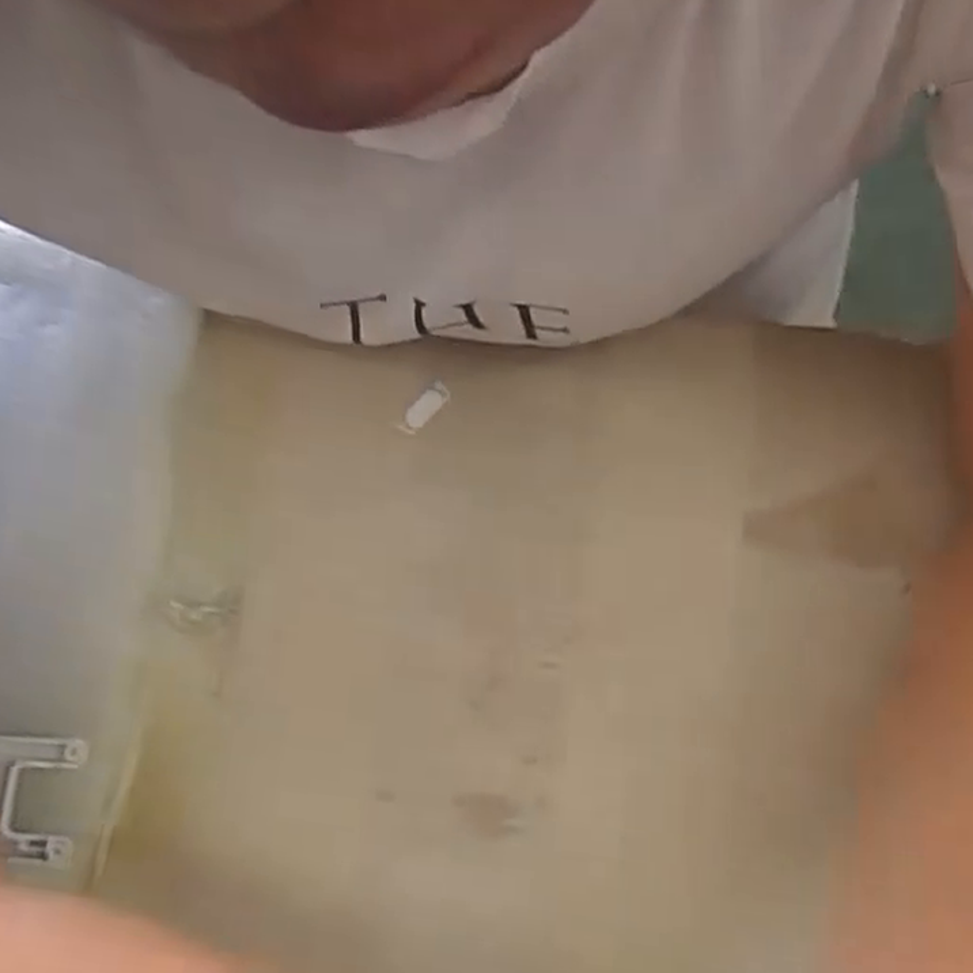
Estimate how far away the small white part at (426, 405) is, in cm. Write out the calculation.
Edge pixels: (445, 385), (401, 431)
True span ≈ 2.3 cm
Apparent span = sqrt((445 - 401)^2 + (431 - 385)^2) = 64 px
Focal length ≈ 1040 px
Distance = focal length * true span / apparent span = 1040 * 2.3 / 64 = 37.4 cm
